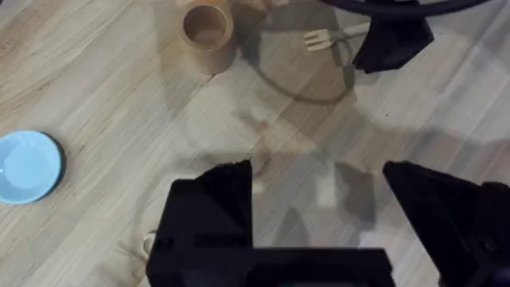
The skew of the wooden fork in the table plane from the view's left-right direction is 15 degrees.
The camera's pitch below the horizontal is 80 degrees.
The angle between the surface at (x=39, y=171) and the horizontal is 4 degrees.
